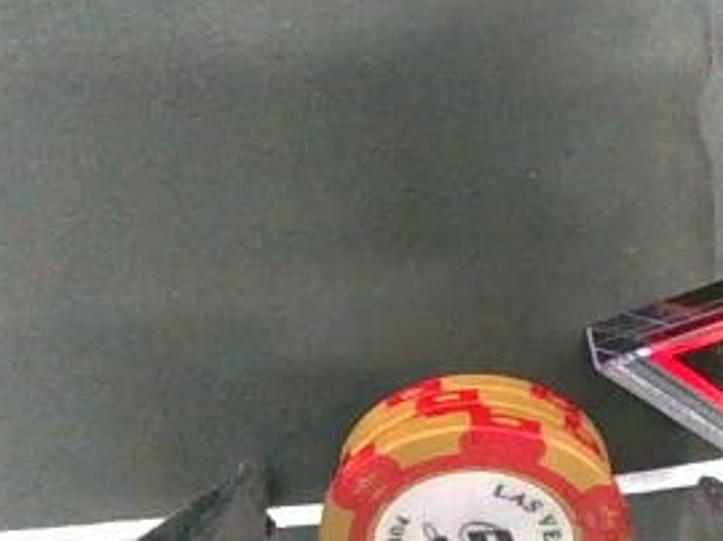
Checking: how far is the point at [215, 129] from my camera right now? Report lengths in mm.
=> 127
Which is nearer to the camera, would you say: the point at [228, 317] or the point at [676, 6]?
=> point at [676, 6]
Compute the depth of the point at [46, 317] in camera coordinates. Report lengths in mm.
=> 142
How far into the scene is the point at [566, 28], counting from the camera? Report lengths in mm.
=> 117
How far is the point at [512, 175] from where the picture was taken? Report lengths in mm.
=> 127
Check: the point at [76, 97] nearer than 300 mm to camera? Return a boolean.
=> True
Measure the point at [228, 317] to the point at [215, 129], straight line. Report lengths in mm.
=> 26
